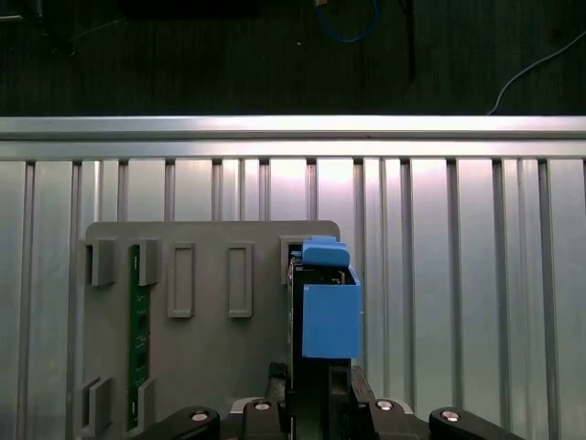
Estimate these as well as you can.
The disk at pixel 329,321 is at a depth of 0.123 meters.
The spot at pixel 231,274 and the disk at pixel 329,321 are 0.173 meters apart.
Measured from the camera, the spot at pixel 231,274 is 0.285 meters away.
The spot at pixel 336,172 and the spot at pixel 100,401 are 0.255 meters apart.
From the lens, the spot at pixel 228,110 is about 1.130 meters away.
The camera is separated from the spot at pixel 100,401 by 0.269 meters.
